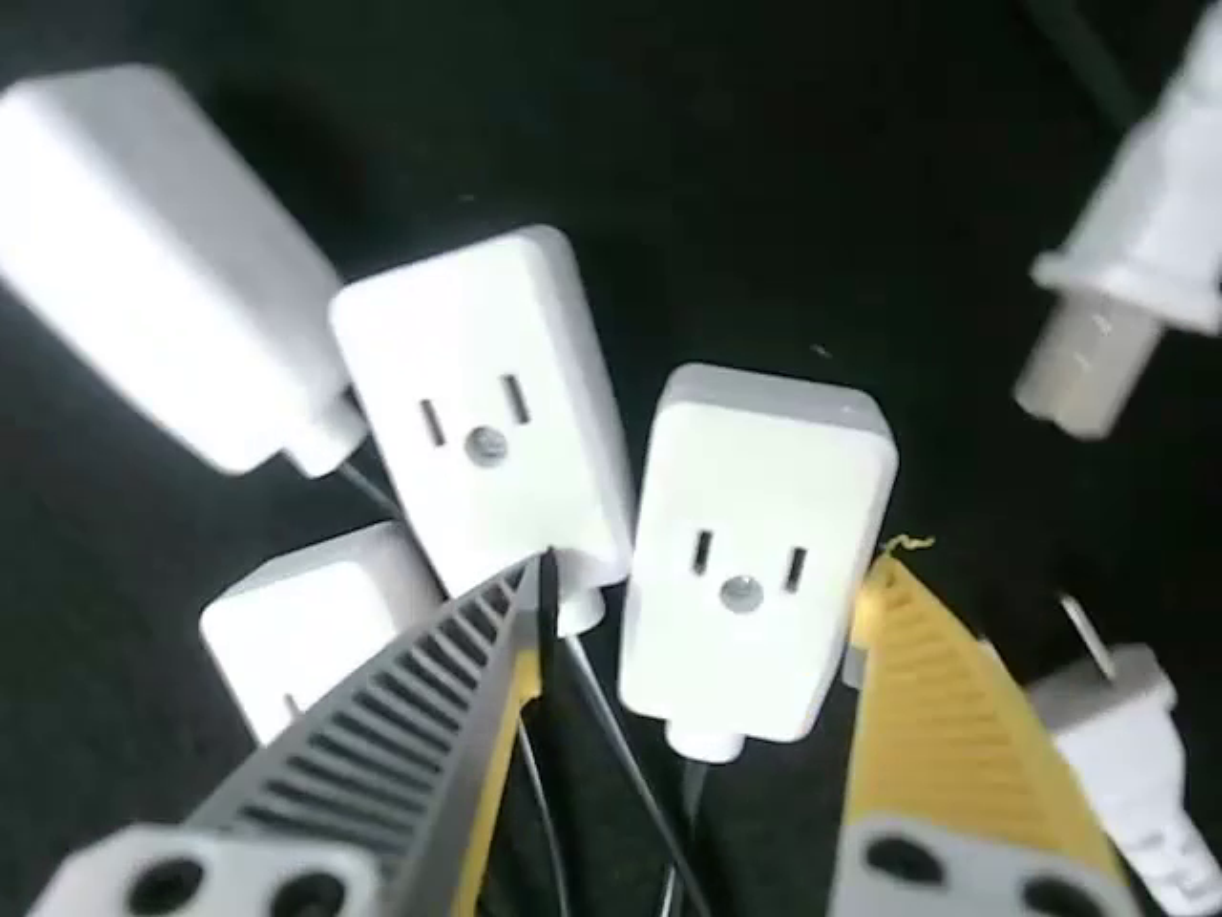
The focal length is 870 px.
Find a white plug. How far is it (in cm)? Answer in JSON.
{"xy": [770, 469], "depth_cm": 11.6}
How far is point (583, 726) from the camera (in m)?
0.152
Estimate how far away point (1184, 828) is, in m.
0.130
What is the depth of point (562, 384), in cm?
12.1
